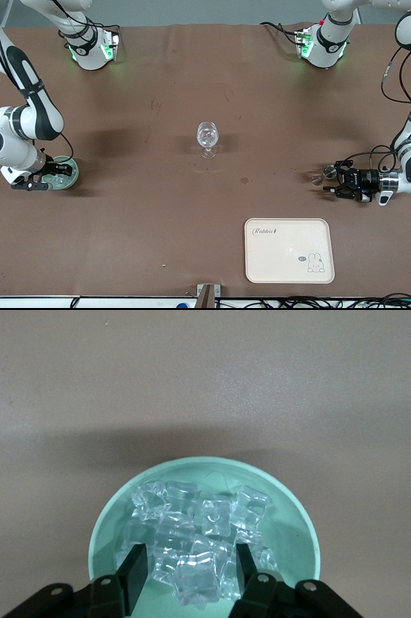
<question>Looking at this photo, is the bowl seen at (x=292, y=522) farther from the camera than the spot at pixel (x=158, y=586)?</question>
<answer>No</answer>
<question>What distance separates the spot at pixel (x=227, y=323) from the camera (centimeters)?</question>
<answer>Looks like 17.1 cm.</answer>
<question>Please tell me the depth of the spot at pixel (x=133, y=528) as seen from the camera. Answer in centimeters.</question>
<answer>The depth is 16.5 cm.</answer>
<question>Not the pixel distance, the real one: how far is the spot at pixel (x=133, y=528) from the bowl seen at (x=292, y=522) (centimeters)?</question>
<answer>My estimate is 10.3 cm.</answer>
